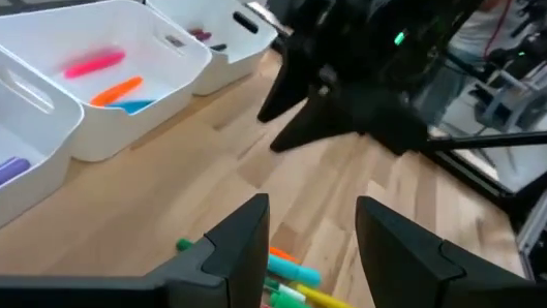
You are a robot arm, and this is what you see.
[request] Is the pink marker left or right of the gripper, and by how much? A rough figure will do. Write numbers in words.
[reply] two hundred forty-six millimetres to the left
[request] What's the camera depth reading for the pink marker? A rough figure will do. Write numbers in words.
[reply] four hundred thirty-three millimetres
